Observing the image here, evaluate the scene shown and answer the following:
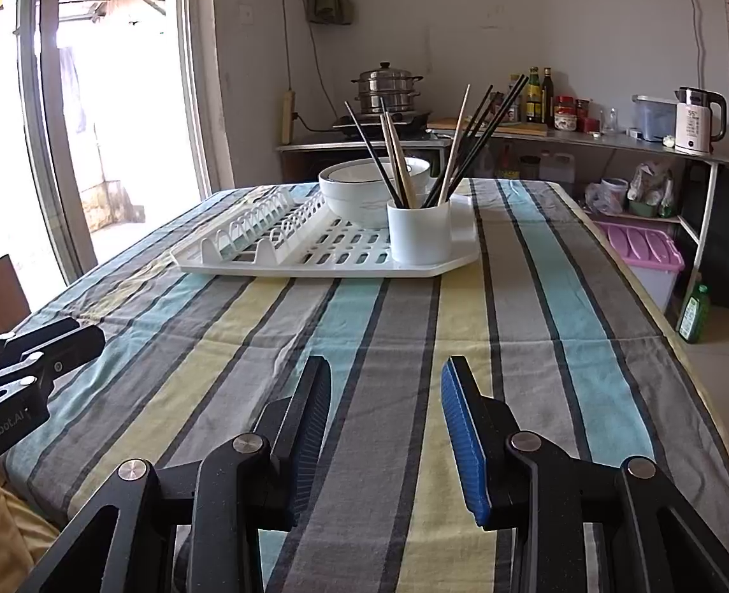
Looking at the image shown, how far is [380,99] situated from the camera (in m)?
1.417

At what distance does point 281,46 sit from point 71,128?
1.778 meters

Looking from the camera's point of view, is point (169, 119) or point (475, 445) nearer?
point (475, 445)

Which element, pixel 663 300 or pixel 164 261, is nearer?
pixel 164 261

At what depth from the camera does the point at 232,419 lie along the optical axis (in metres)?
0.247

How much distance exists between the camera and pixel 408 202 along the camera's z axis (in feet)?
1.357

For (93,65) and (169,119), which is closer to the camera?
(169,119)

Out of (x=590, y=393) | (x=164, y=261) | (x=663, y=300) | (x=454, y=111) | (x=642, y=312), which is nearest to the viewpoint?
(x=590, y=393)

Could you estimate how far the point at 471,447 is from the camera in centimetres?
8.1

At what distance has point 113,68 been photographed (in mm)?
2257

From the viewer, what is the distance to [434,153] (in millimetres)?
1351

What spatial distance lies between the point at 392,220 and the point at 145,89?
2.926m

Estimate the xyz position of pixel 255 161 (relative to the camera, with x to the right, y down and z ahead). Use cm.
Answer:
(-43.5, -52.6, 144.9)

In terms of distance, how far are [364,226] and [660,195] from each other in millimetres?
1467

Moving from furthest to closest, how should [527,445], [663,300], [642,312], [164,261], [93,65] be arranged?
[93,65]
[663,300]
[164,261]
[642,312]
[527,445]

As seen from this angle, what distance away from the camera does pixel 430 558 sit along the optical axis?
15.4 cm

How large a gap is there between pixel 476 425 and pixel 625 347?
0.832ft

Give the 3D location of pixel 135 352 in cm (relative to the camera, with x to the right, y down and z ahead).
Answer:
(-21.3, 5.5, 31.8)

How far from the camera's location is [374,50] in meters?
1.604

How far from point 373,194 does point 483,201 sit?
232mm

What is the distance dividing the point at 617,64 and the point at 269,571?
187.9cm

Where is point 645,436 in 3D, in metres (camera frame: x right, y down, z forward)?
(0.173, 0.091, 0.187)

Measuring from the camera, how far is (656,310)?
0.295 m
